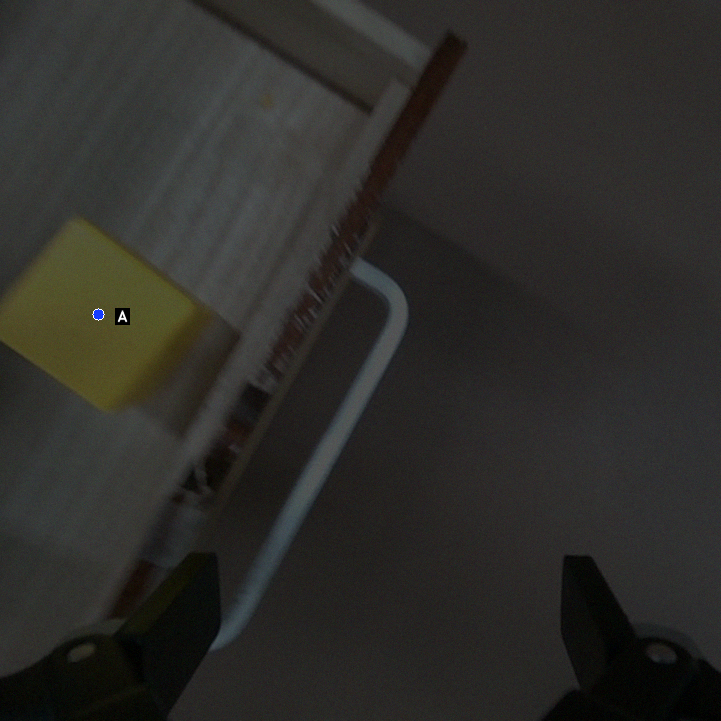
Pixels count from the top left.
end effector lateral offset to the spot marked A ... left 0.10 m
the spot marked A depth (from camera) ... 0.20 m
